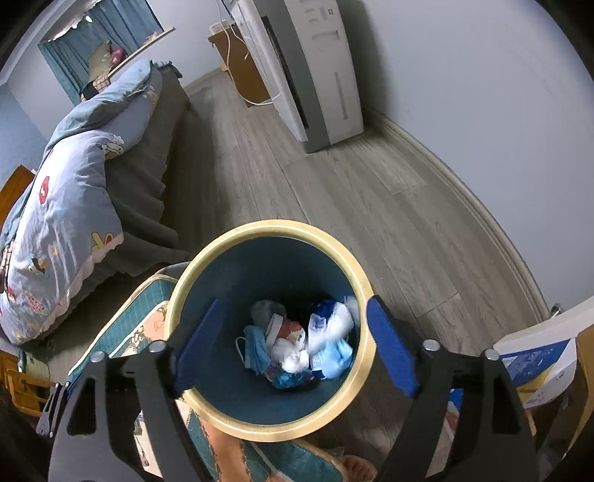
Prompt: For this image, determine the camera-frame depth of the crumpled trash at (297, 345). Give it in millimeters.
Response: 365 mm

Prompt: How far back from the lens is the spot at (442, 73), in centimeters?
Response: 29.1 cm

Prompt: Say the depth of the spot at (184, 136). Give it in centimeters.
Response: 120.1 cm

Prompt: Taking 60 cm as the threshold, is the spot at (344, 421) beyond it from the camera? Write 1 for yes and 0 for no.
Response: 0

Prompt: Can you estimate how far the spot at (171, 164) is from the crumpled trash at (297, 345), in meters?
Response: 1.083 m

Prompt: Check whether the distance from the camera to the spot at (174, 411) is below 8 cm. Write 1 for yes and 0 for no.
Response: 1

